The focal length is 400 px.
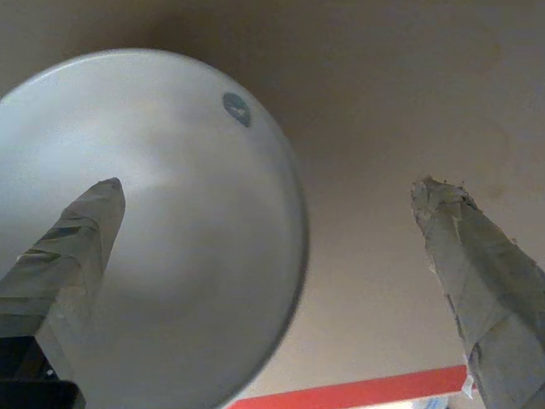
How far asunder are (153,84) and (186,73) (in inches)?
0.56

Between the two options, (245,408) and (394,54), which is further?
(394,54)

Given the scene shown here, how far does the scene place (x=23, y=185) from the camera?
0.136m

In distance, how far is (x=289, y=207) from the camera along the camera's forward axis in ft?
0.424

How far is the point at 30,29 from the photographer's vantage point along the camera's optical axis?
20.0cm

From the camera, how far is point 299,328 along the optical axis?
167 mm

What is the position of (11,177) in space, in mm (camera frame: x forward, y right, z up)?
(132, -92, 10)

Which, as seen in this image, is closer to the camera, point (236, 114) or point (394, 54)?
point (236, 114)

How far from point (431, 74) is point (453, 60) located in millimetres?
13

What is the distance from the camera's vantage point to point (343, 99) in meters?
0.193

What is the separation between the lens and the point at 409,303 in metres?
0.168

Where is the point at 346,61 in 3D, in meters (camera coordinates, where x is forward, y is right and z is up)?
(0.198, 0.035, 0.070)

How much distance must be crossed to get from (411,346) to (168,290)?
0.101 meters

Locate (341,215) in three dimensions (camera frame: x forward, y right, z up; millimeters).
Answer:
(179, 30, -5)

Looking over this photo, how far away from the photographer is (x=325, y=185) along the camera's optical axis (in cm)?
18.2

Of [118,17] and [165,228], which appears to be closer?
[165,228]

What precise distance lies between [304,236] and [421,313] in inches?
3.01

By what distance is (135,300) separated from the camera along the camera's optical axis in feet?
0.509

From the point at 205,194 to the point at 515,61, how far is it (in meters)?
0.155

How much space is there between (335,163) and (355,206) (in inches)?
0.86

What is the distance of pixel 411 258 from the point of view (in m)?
0.173
